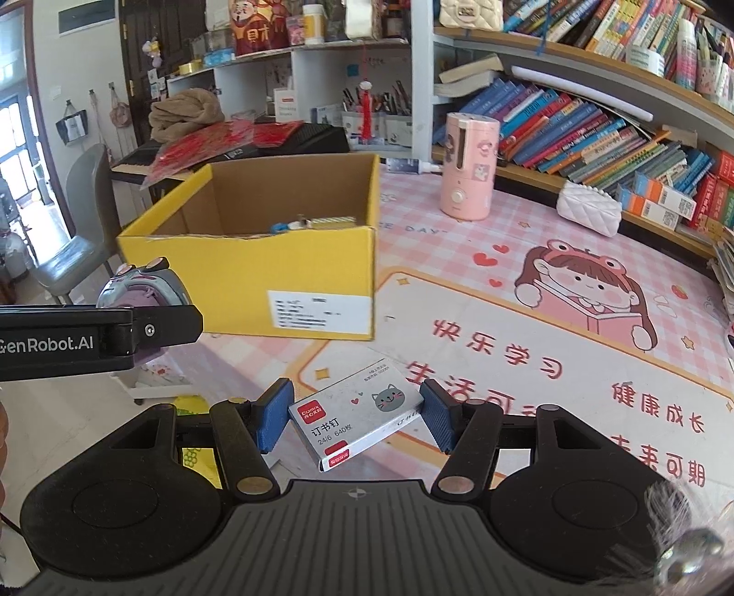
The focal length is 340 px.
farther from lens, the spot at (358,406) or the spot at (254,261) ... The spot at (254,261)
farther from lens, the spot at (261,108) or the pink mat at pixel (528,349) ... The spot at (261,108)
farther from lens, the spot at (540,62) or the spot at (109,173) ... The spot at (109,173)
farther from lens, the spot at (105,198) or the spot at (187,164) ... The spot at (105,198)
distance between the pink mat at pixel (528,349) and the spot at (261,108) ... 130.7 cm
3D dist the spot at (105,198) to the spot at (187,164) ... 70.6 cm
